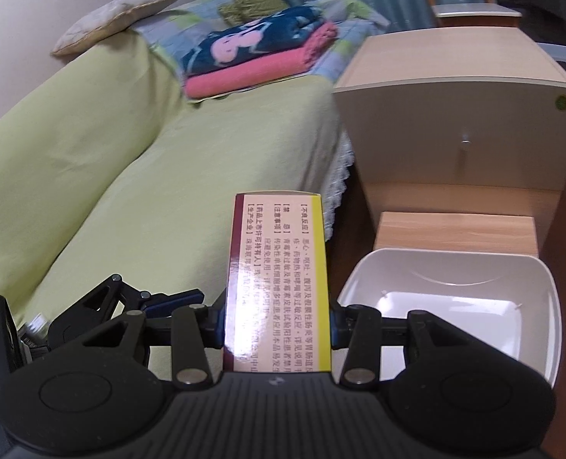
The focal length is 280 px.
camera to the bin near (455, 263) distance pls
(in millimeters)
Answer:
331 millimeters
cabinet visible? (yes/no)
Answer:
Yes
